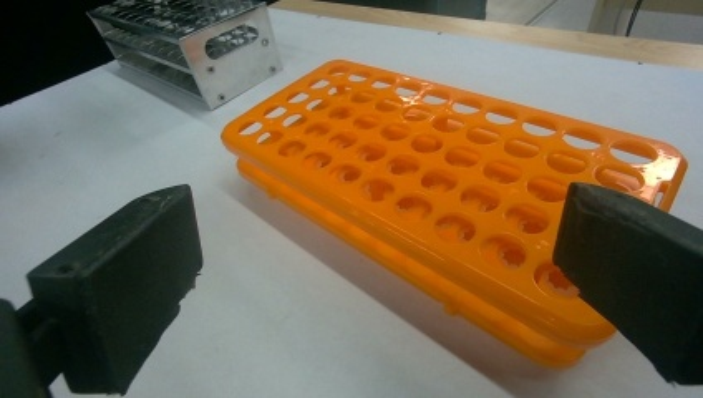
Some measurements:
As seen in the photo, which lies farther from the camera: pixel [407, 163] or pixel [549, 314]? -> Probably pixel [407, 163].
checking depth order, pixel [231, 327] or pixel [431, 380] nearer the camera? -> Pixel [431, 380] is closer to the camera.
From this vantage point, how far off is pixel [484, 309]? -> It's about 15.6 centimeters away.
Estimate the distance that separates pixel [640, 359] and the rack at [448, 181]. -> roughly 11.4 centimeters
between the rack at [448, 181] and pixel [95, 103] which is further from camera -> Probably pixel [95, 103].
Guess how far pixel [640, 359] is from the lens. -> The camera is 15.8 centimeters from pixel [640, 359].
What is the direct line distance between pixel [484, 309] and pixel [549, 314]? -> The distance is about 3.1 centimeters.
